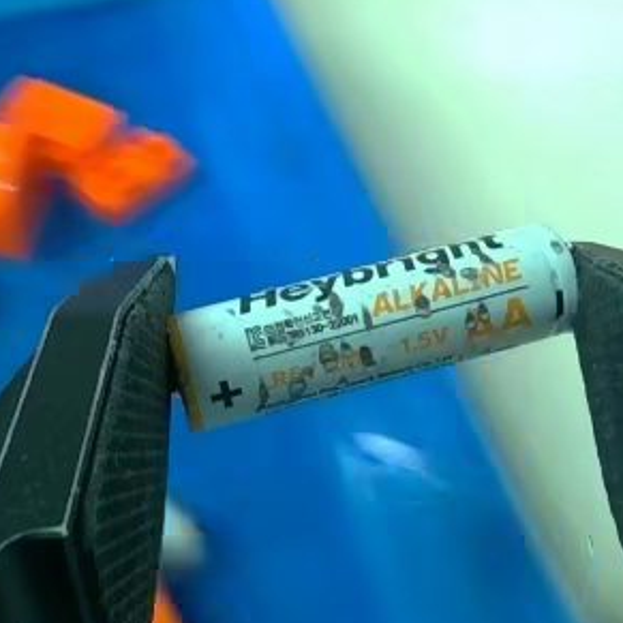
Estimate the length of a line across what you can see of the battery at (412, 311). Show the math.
Actual span ~ 4.8 cm
Opposite edges: (178, 375), (575, 268)
Apparent span = sqrt((575 - 178)**2 + (375 - 268)**2) = 411 px
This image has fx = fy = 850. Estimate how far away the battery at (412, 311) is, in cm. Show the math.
Distance = focal length * actual span / apparent span = 850 * 4.8 / 411 = 9.9 cm
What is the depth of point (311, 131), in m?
0.186
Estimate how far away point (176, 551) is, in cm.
17.2
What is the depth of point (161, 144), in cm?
23.8
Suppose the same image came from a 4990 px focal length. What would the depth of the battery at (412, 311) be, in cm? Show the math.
Distance = focal length * actual span / apparent span = 4990 * 4.8 / 411 = 58.3 cm
